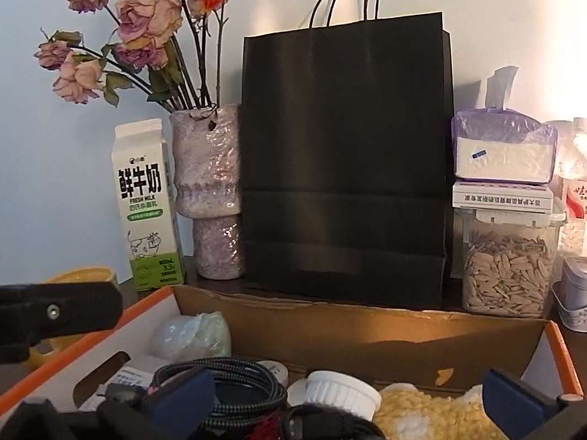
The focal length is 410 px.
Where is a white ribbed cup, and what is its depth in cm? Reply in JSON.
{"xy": [340, 393], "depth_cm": 19.4}
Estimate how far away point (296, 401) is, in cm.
19.9
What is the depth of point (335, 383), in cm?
19.8
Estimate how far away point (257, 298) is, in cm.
33.1
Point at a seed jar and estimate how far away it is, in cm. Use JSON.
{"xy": [507, 274], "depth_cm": 41.4}
